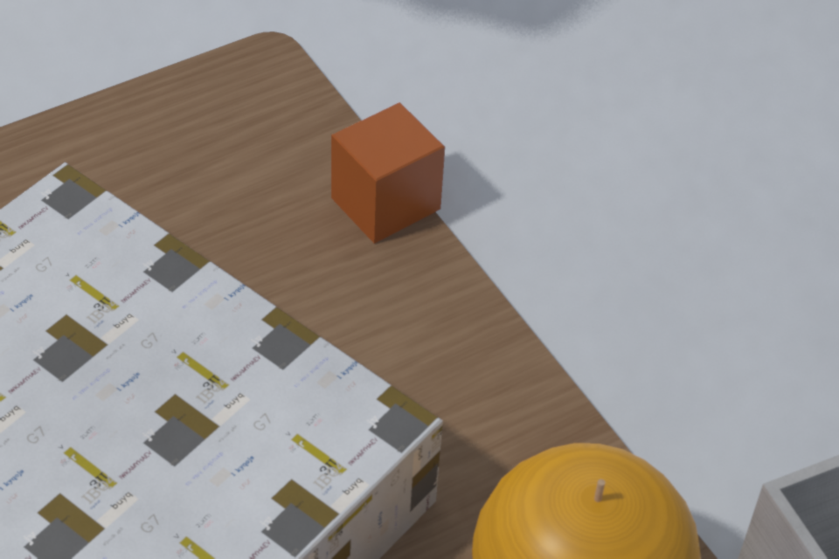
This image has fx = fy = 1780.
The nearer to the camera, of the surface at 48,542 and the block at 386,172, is the surface at 48,542.
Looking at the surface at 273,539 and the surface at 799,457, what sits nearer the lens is the surface at 273,539.
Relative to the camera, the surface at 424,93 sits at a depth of 84.7 centimeters.
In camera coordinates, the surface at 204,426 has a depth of 64.6 centimeters.
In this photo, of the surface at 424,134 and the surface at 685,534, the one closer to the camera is the surface at 685,534.
